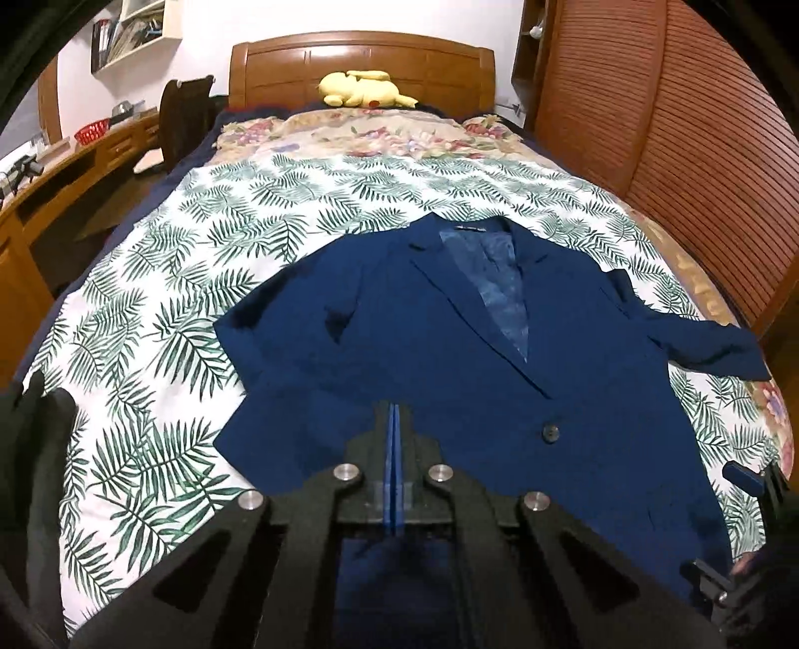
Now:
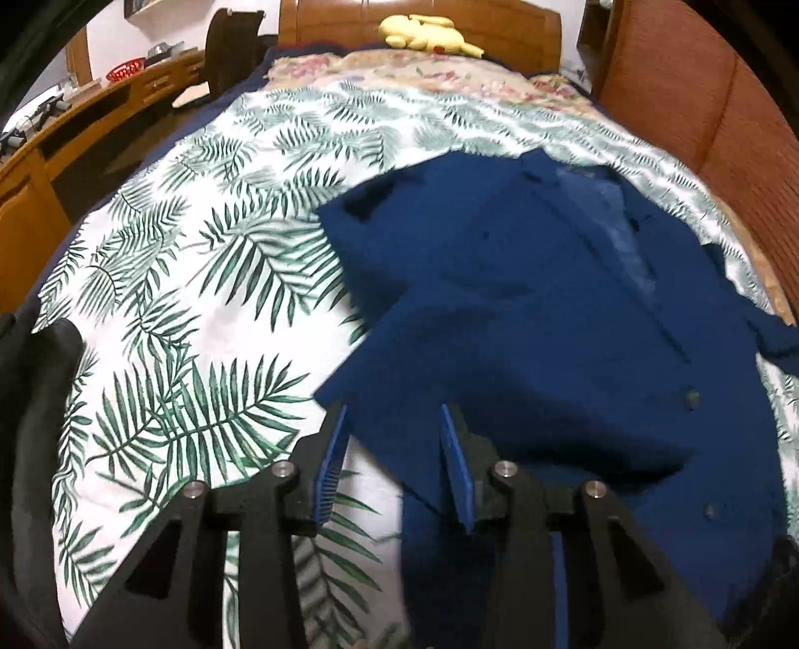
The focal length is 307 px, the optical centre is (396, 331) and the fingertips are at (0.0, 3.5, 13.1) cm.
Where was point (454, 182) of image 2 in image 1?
[335, 269]
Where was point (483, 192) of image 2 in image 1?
[360, 275]
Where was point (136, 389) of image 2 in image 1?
[118, 440]
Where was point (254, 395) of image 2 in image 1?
[190, 442]
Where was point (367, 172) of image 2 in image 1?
[273, 266]
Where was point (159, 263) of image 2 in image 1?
[126, 348]
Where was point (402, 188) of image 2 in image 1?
[289, 284]
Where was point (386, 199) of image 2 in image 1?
[275, 298]
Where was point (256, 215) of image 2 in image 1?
[190, 313]
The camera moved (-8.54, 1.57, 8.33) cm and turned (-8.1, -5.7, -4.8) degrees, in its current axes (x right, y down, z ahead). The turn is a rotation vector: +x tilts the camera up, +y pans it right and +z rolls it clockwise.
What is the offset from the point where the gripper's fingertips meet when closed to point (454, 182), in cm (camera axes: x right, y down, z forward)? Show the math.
Match in image 1: (335, 269)
Lens distortion: too large to triangulate
Estimated depth ≈ 27.2 cm
Right of the camera ≈ 5.7 cm
Down from the camera ≈ -14.6 cm
Offset = (right, down, depth) - fingertips = (5.7, -14.6, 27.2) - (0.0, 3.5, 13.1) = (5.7, -18.1, 14.1) cm
Between the fingers? no
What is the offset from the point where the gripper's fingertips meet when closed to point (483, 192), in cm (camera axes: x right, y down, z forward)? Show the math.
Match in image 1: (360, 275)
Lens distortion: too large to triangulate
Estimated depth ≈ 27.0 cm
Right of the camera ≈ 8.5 cm
Down from the camera ≈ -13.6 cm
Offset = (right, down, depth) - fingertips = (8.5, -13.6, 27.0) - (0.0, 3.5, 13.1) = (8.5, -17.1, 13.9) cm
Between the fingers? no
